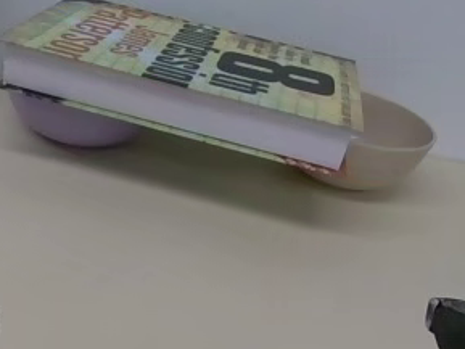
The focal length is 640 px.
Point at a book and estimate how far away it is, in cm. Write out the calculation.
Pixel: (277, 98)
Edge pixels: (6, 34), (361, 121)
Apparent span = sqrt((361 - 6)^2 + (121 - 34)^2) = 366 px
Actual span: about 26.5 cm
Depth = focal length * actual span / apparent span = 640 * 26.5 / 366 = 46.3 cm
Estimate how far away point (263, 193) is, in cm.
50.6
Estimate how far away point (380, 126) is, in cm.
58.1
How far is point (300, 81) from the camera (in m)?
0.491
